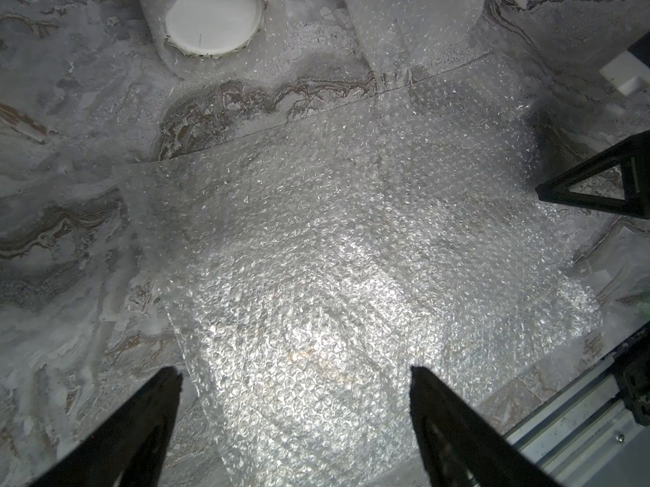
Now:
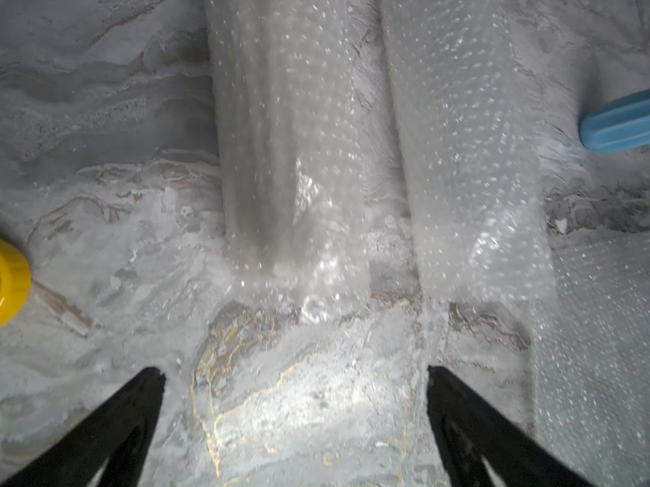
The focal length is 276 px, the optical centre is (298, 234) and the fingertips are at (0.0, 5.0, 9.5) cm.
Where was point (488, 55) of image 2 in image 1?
out of view
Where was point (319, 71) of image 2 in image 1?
out of view
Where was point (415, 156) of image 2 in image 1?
out of view
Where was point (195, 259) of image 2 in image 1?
[132, 66]
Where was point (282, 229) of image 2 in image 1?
out of view
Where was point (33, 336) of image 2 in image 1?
out of view
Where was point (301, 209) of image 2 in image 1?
out of view
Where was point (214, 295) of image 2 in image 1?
[159, 97]
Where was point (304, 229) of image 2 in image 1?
out of view
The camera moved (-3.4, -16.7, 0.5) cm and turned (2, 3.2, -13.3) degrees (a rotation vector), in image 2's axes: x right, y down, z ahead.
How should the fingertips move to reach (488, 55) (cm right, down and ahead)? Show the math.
In image 1: out of view, so can't triangulate
Depth ≈ 20.8 cm
Right of the camera ≈ 14.4 cm
Down from the camera ≈ -12.7 cm
Offset = (right, down, depth) - fingertips = (14.4, -12.7, 20.8) - (0.0, 5.0, 9.5) = (14.4, -17.7, 11.3) cm
Between the fingers? no
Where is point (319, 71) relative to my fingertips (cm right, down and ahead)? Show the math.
In image 1: out of view, so can't triangulate
Depth ≈ 15.5 cm
Right of the camera ≈ 1.1 cm
Down from the camera ≈ -8.6 cm
Offset = (right, down, depth) - fingertips = (1.1, -8.6, 15.5) - (0.0, 5.0, 9.5) = (1.1, -13.6, 6.0) cm
Between the fingers? no
